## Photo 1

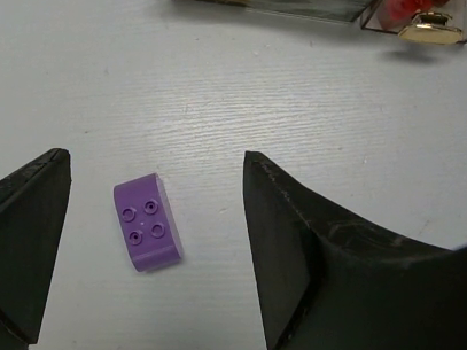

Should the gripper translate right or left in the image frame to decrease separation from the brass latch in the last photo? Right.
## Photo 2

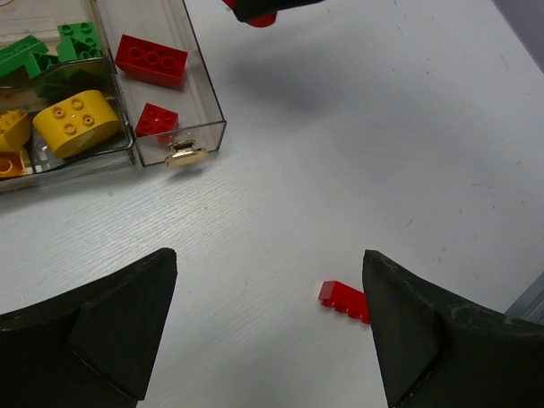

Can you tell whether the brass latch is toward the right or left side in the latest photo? Left.
